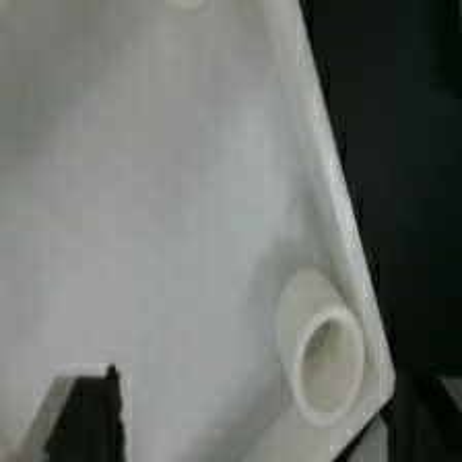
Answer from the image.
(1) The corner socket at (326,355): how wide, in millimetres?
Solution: In reality, the corner socket at (326,355) is 38 mm wide.
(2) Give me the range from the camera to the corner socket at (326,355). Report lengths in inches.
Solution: The distance between the lens and the corner socket at (326,355) is 6.6 in.
